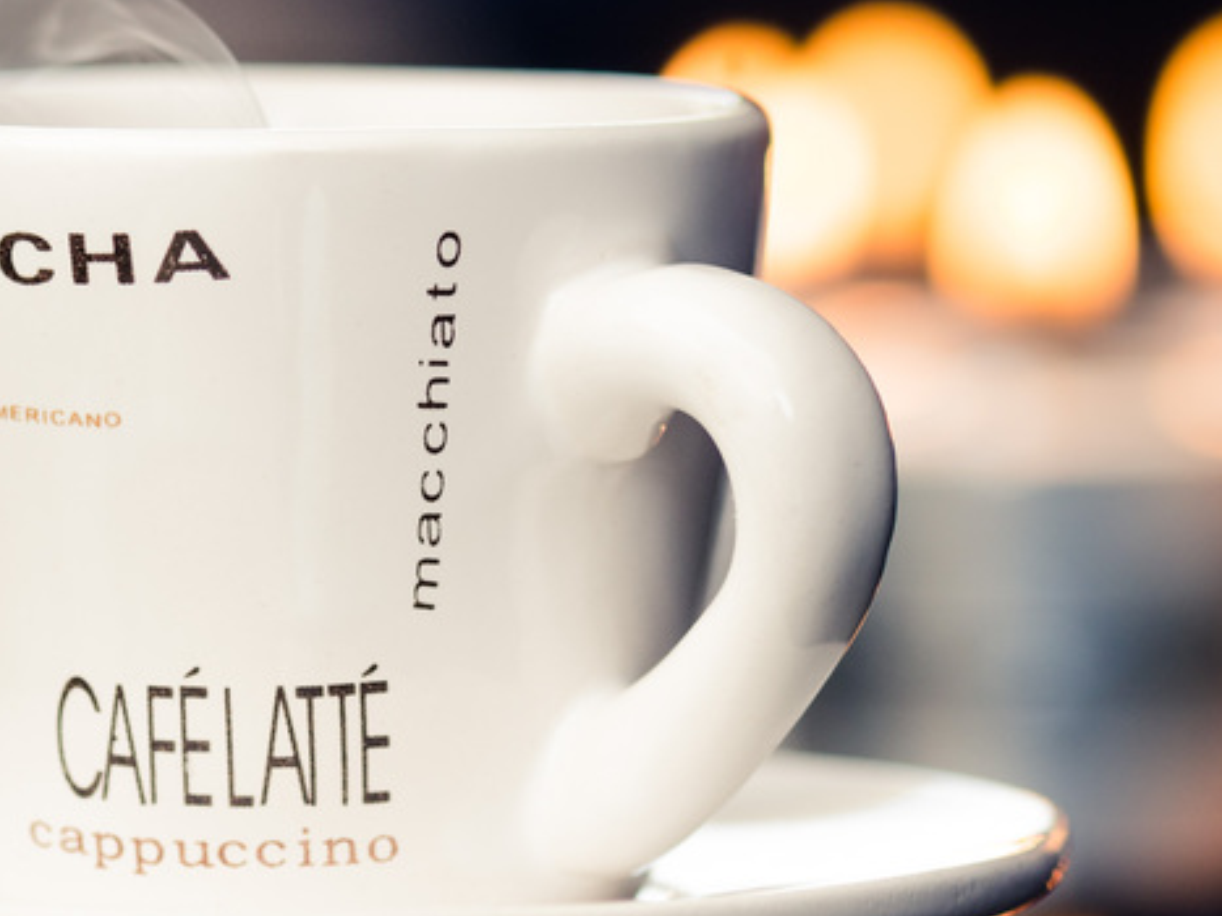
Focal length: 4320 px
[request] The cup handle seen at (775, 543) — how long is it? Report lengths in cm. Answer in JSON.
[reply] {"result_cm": 5.5}
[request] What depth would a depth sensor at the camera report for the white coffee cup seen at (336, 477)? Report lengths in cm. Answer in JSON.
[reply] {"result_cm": 40.7}
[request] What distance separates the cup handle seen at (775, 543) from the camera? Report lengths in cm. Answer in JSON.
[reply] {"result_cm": 39.7}
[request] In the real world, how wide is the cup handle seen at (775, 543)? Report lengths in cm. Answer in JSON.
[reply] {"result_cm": 3.2}
